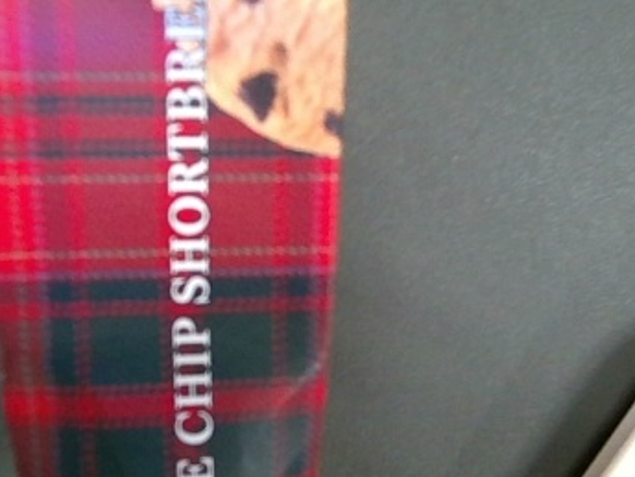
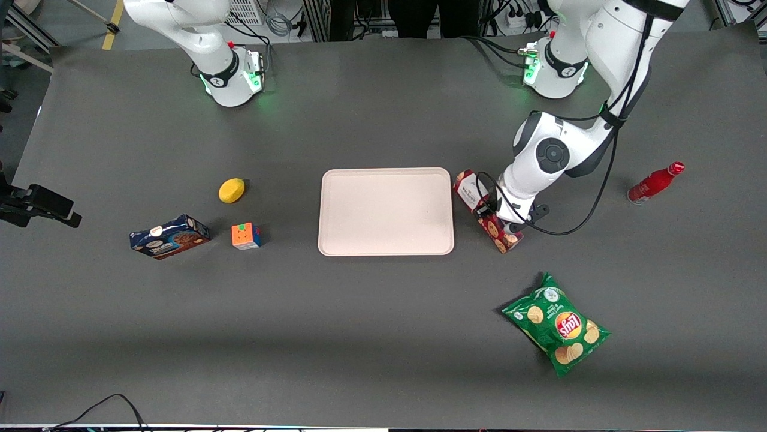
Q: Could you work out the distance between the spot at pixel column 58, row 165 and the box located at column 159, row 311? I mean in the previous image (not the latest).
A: Roughly 2 cm.
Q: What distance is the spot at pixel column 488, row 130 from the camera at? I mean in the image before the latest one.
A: Roughly 17 cm.
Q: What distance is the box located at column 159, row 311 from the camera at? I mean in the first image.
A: Roughly 7 cm.
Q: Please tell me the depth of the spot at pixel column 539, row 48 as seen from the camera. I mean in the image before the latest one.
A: Roughly 17 cm.
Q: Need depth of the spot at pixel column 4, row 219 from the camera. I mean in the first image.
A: Roughly 7 cm.
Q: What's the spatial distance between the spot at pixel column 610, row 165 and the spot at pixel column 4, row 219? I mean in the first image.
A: Roughly 15 cm.
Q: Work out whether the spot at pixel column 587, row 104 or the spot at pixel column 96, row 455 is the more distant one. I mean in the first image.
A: The spot at pixel column 587, row 104.
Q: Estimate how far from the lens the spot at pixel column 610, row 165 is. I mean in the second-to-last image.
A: Roughly 18 cm.
